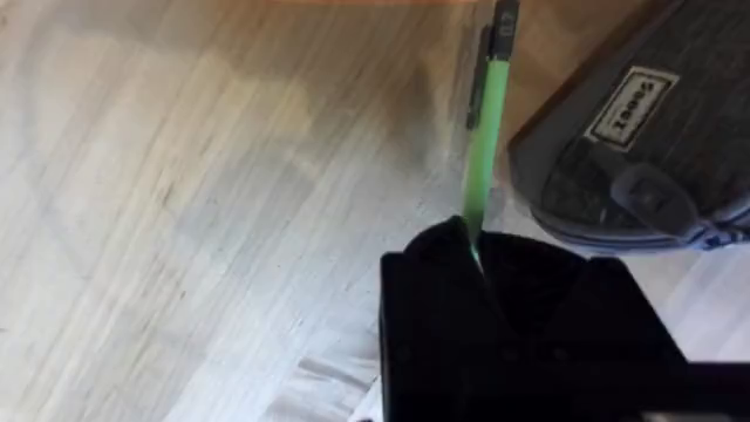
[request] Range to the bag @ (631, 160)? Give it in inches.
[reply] 7 inches
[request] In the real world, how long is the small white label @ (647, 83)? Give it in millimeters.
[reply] 36 millimeters
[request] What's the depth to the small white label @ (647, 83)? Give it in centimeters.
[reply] 18 centimeters
